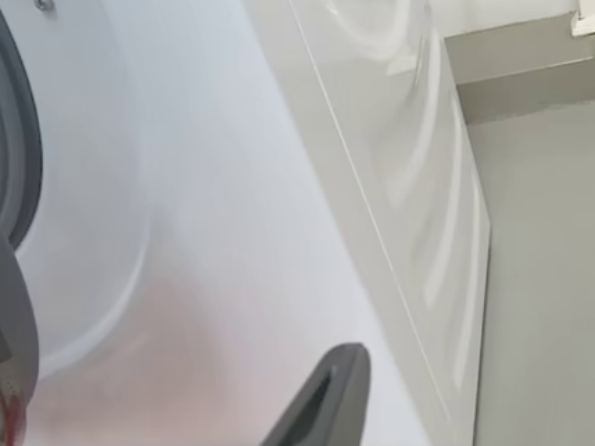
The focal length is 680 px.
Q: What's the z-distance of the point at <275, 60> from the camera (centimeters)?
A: about 35.6cm
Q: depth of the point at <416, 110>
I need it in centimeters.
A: about 60.5cm
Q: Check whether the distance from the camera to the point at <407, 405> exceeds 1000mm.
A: no
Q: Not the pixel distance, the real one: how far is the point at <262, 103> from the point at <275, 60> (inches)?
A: about 0.8in
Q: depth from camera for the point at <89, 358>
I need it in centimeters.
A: about 50.0cm
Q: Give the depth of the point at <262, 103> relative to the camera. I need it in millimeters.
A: about 359mm
